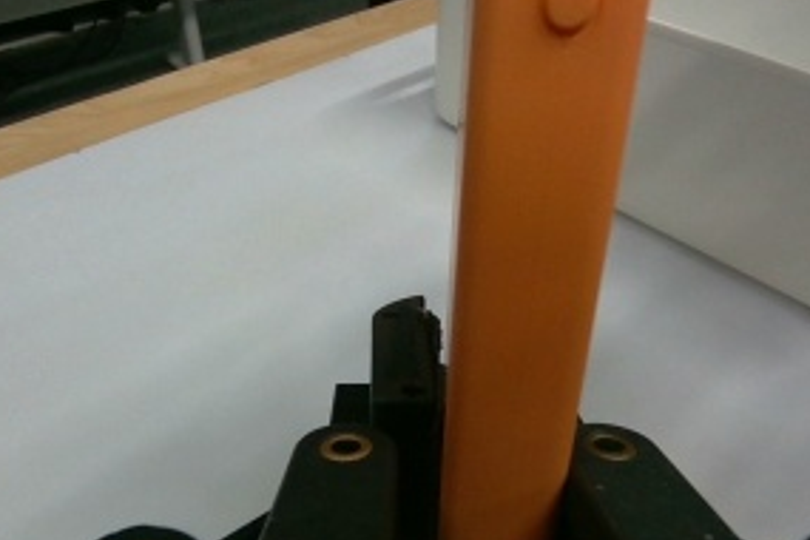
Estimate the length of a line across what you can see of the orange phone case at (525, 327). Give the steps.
Real span ≈ 1.4 cm
Opposite edges: (453, 322), (589, 333)
Apparent span = √((589 - 453)² + (333 - 322)²) = 136 px
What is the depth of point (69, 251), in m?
0.29
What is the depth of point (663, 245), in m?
0.30
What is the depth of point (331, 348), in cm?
25.3
